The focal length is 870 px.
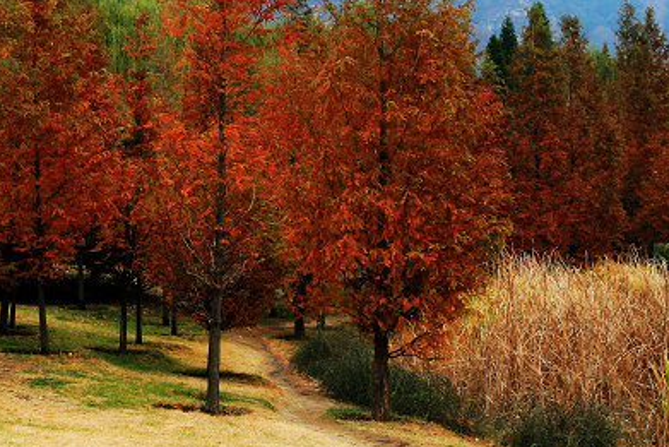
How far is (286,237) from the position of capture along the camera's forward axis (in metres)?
15.7

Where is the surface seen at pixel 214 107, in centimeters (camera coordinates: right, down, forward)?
(-220, -213, 1565)

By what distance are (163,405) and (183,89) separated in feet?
20.5

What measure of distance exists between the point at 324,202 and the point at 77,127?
241 inches

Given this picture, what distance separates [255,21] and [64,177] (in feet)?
19.3

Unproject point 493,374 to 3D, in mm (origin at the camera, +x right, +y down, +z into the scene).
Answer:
(2886, 2734, 16509)

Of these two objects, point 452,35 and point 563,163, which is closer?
point 452,35

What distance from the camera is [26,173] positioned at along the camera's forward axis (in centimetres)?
1800

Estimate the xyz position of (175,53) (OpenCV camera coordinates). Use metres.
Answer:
(-4.84, -5.14, 25.74)

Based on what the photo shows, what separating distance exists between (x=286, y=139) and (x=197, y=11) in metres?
12.2

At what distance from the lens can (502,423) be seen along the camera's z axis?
15.5m

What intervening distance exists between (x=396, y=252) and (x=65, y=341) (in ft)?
35.7

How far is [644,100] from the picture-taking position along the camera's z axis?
38740mm

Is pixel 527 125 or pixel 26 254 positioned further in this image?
pixel 527 125

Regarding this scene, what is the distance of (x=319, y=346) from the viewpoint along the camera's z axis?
24.1 meters

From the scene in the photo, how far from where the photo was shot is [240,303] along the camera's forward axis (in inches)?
890

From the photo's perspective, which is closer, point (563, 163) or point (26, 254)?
point (26, 254)

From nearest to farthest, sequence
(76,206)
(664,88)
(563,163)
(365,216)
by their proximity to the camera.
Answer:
(365,216)
(76,206)
(563,163)
(664,88)

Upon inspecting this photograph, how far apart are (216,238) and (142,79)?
34.5ft

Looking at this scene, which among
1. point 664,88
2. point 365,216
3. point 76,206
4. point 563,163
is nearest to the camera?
point 365,216

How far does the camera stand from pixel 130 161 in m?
21.0

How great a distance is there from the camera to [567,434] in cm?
1365

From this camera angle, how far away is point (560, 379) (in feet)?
51.7
